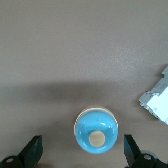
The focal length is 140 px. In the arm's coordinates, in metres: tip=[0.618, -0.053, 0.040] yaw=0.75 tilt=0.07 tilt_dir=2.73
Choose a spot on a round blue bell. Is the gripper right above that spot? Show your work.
Round blue bell: pixel (95, 135)
Going straight down, the gripper lands at: (83, 134)
Offset right in the picture ≈ 0.015 m
Offset up in the picture ≈ 0.000 m
Picture right, in the arm's axes = (cos(yaw), sin(yaw)) = (cos(0.75), sin(0.75)) = (0.732, 0.682)
Picture up, in the arm's axes = (-sin(yaw), cos(yaw)) = (-0.682, 0.732)
Move = offset right × picture right + offset up × picture up = 0.015 × (0.732, 0.682) + 0.000 × (-0.682, 0.732) = (0.011, 0.010) m
Target = tip + move = (0.618, -0.053) + (0.011, 0.010) = (0.629, -0.043) m
Distance to move = √(0.011² + 0.010²) = 0.015 m
Lined up (within 0.02 m)? 0.015 < 0.02, so yes
